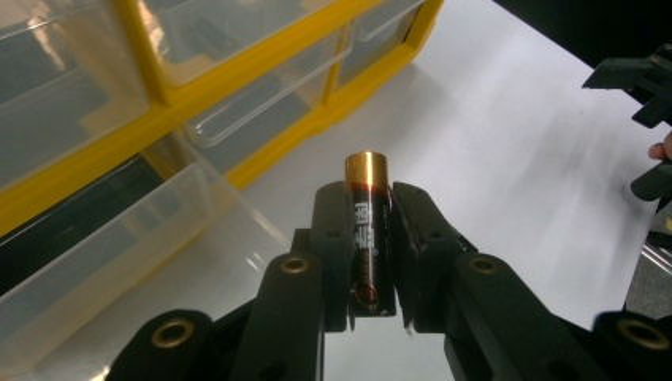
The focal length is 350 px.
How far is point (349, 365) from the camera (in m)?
0.226
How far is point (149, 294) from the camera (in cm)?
21.8
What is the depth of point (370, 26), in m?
0.222
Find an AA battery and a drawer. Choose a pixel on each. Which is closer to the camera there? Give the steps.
AA battery: at (371, 291), depth: about 8.6 cm
Drawer: at (70, 88), depth: about 11.6 cm
Depths: 8.6 < 11.6
Closer: AA battery
